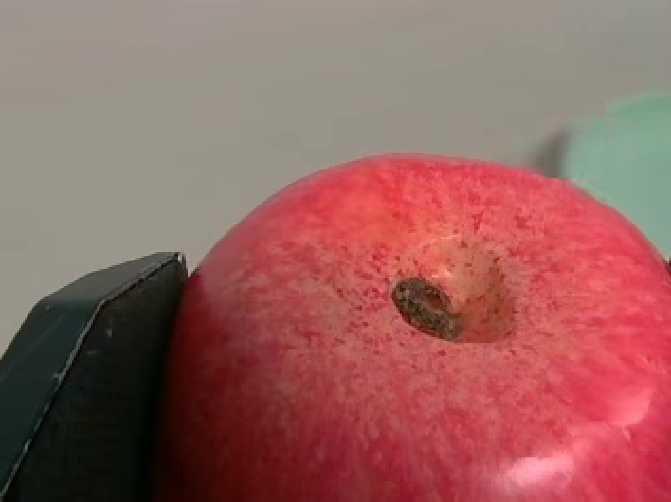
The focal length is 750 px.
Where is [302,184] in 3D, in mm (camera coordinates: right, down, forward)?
(-4, -9, 102)

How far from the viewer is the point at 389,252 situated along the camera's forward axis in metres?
0.086

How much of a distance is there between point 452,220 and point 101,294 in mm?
41

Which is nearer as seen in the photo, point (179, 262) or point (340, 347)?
point (340, 347)

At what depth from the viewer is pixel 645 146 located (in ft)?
1.042

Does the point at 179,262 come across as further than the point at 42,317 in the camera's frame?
Yes

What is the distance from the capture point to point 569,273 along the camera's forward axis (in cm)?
8.6

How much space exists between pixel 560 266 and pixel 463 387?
0.073 ft

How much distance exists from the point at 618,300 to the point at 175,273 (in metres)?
0.055

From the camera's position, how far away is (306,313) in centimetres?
8.0

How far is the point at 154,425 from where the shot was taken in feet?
0.287

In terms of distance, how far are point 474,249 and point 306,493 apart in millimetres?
35

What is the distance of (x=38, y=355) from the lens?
0.071 meters

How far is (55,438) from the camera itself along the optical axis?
66mm

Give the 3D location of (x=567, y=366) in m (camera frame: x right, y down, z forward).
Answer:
(0.023, 0.012, 0.075)

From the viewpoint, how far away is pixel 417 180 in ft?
0.319

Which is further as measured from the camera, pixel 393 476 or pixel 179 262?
pixel 179 262

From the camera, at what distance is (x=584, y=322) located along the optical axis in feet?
0.263

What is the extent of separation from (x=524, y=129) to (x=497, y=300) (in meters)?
0.272

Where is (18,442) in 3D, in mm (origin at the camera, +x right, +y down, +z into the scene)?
(-26, 16, 62)
